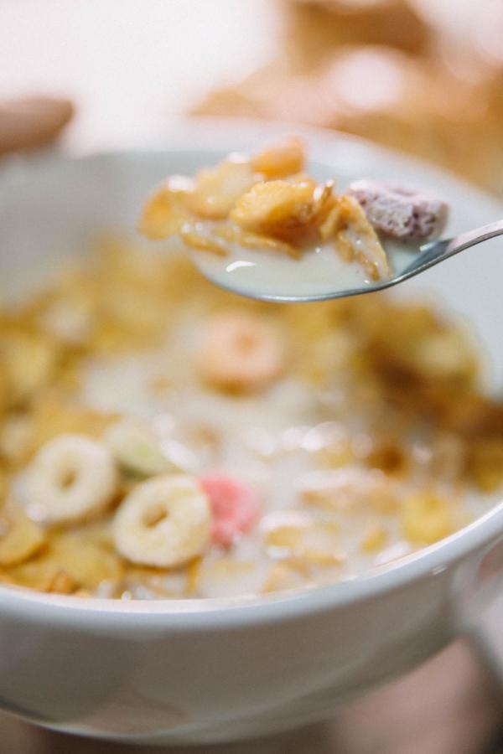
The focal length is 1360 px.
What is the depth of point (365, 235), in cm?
19.9
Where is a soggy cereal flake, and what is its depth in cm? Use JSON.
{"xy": [281, 209], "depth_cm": 19.7}
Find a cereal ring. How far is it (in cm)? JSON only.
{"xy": [401, 209], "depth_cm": 20.0}
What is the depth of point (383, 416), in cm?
24.9
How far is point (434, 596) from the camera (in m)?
0.18
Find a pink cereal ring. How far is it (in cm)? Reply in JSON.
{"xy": [229, 507], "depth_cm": 22.5}
